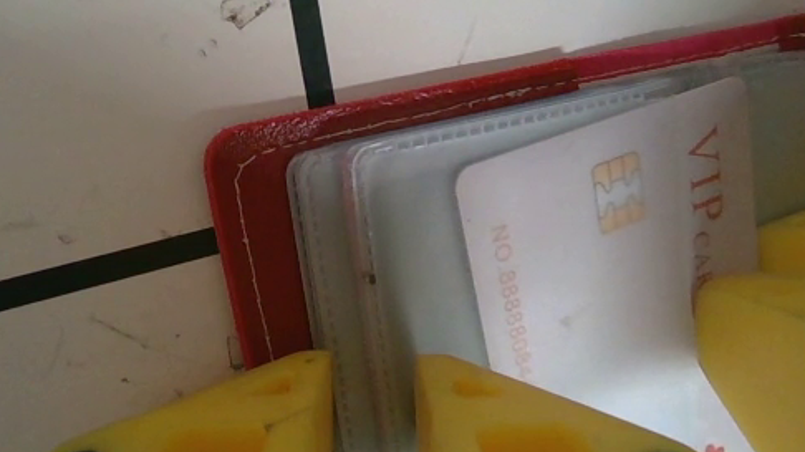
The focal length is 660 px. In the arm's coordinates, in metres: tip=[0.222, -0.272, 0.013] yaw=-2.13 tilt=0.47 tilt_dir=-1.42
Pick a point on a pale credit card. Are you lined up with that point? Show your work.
Pale credit card: at (595, 226)
Where the gripper would land: (372, 384)
Offset right in the image ~ 0.035 m
Offset up in the image ~ 0.021 m
Image right, in the arm's axes = (cos(yaw), sin(yaw)) = (cos(-2.13), sin(-2.13)) = (-0.531, -0.848)
Image up, in the arm's axes = (-sin(yaw), cos(yaw)) = (0.848, -0.531)
Move = offset right * image right + offset up * image up = 0.035 * (-0.531, -0.848) + 0.021 * (0.848, -0.531) = (-0.001, -0.041) m
Goal = tip + move = (0.222, -0.272) + (-0.001, -0.041) = (0.221, -0.313) m
Distance to move = sqrt((-0.001)**2 + (-0.041)**2) = 0.041 m
Lined up (within 0.02 m)? 0.041 >= 0.02, so no
